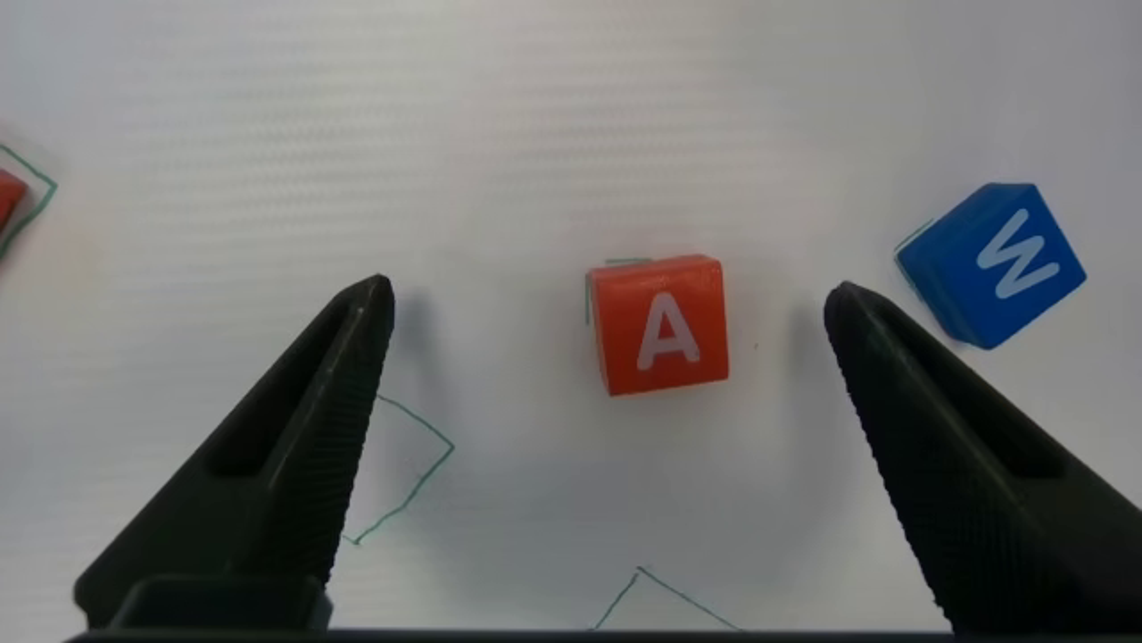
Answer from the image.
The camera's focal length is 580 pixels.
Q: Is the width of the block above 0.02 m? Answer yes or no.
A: Yes
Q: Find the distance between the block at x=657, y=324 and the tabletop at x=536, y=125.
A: The distance is about 0.055 m.
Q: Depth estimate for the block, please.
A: About 0.135 m.
